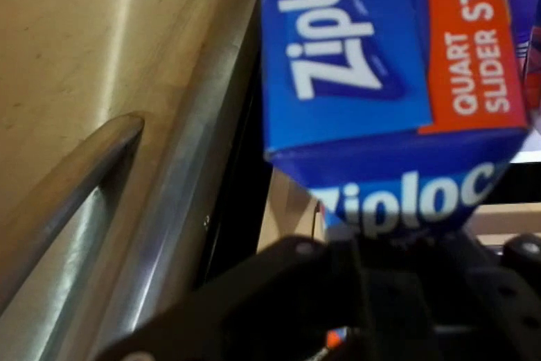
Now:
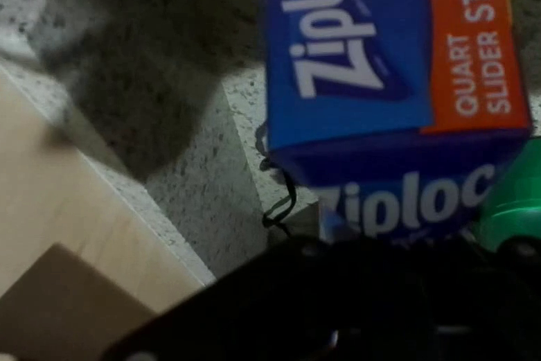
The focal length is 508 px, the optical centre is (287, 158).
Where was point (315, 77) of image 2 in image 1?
moved
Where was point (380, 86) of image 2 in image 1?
moved
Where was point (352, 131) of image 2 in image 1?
moved
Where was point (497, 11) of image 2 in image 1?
moved
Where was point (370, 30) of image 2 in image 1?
moved
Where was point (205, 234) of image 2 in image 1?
out of view
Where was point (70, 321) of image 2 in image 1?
out of view
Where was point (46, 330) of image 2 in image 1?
out of view
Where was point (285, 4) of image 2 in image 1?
moved
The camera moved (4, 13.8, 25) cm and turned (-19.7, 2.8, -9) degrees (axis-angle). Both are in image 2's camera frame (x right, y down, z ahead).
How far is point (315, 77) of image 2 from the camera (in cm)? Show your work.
Match in image 1: it moved, so can't triangulate
Depth ≈ 9.7 cm
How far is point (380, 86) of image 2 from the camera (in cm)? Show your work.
Match in image 1: it moved, so can't triangulate
Depth ≈ 9.6 cm
